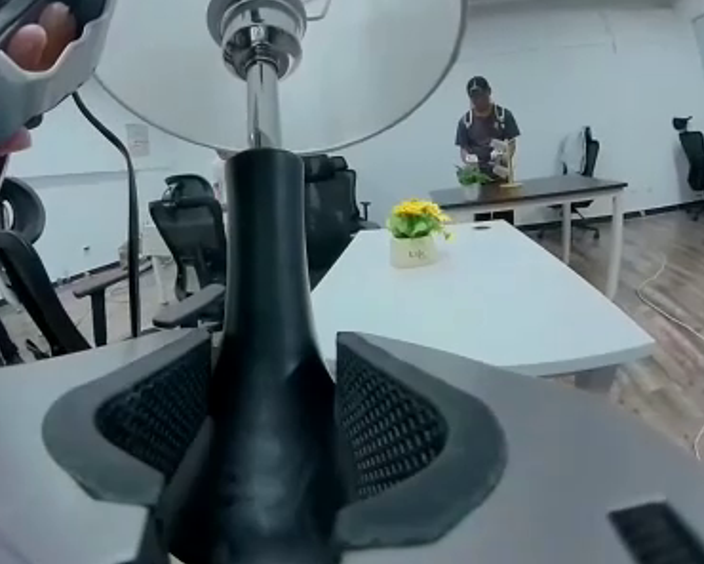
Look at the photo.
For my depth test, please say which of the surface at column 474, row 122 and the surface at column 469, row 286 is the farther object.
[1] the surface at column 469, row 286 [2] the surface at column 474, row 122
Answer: [2]
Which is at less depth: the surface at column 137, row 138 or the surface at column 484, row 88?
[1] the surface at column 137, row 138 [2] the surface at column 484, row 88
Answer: [2]
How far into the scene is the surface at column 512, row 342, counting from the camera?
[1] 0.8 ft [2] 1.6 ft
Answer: [2]
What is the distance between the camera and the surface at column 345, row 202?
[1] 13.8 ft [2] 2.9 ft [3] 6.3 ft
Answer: [3]
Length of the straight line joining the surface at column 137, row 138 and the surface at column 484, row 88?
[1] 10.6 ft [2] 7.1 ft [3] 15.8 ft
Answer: [3]
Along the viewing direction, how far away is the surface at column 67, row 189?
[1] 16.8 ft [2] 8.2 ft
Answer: [2]
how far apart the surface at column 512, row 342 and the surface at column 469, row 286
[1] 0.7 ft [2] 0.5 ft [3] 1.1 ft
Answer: [1]
